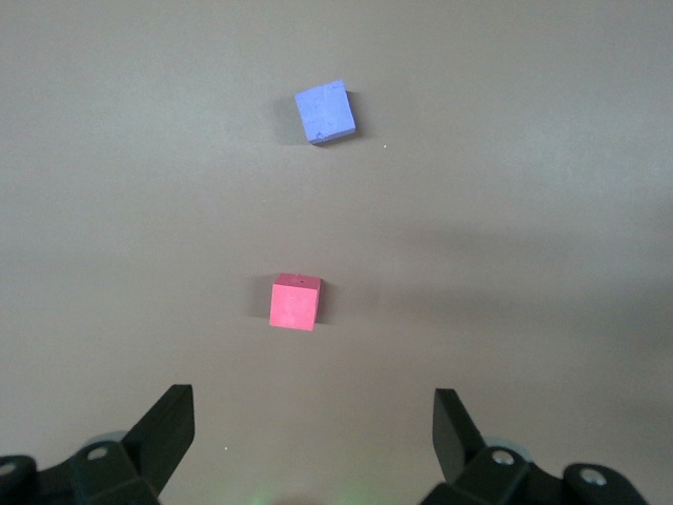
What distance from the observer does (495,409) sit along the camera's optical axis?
2.067ft

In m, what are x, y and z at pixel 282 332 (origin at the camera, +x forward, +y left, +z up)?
(0.613, 0.086, -0.114)

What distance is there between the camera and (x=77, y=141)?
56.3cm

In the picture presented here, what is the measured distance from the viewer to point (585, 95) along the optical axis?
1.757 feet

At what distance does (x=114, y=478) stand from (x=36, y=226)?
638 mm

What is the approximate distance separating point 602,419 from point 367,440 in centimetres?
36.7

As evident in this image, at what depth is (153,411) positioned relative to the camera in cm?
12.8

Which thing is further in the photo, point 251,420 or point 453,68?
point 251,420

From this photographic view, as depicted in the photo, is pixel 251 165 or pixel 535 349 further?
pixel 535 349

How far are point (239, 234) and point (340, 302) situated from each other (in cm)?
17.7

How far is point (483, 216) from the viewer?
1.873 ft

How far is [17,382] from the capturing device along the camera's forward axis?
0.641 metres

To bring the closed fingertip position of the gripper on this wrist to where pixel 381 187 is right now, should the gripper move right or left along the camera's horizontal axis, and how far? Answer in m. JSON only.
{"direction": "right", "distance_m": 0.068}

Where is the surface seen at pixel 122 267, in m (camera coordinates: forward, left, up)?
(0.599, 0.321, -0.016)

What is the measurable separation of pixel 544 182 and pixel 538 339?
0.231m

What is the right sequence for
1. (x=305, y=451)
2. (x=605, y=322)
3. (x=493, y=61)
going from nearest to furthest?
(x=493, y=61) → (x=605, y=322) → (x=305, y=451)

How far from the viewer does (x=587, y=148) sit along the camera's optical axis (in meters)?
0.549

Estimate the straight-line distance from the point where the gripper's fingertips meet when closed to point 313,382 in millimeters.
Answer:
483

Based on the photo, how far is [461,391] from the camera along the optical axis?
2.051 ft

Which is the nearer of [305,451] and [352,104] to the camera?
[352,104]

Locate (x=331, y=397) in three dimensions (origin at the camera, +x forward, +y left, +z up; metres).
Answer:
(0.633, 0.013, -0.218)

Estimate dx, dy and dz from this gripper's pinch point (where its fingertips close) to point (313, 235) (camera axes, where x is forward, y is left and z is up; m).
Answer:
(0.418, 0.027, 0.093)

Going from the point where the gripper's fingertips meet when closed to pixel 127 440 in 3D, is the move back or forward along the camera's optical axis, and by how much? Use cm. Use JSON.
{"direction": "back", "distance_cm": 4.8}

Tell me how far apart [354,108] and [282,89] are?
100mm

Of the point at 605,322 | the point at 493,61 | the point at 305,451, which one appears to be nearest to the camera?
the point at 493,61

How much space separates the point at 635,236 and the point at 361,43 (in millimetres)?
465

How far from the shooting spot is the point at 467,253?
582mm
